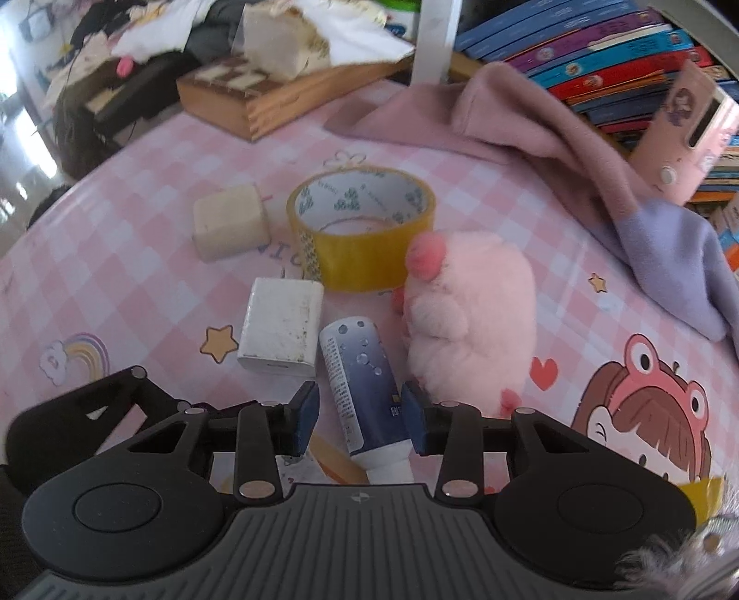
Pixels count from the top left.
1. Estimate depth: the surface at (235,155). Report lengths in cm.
29.2 cm
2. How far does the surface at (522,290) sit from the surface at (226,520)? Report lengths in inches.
6.2 in
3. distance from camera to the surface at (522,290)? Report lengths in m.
0.156 m
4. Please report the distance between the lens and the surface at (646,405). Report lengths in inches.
7.6 in
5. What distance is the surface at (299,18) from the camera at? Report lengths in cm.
21.4 cm
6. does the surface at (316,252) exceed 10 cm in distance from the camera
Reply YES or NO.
YES
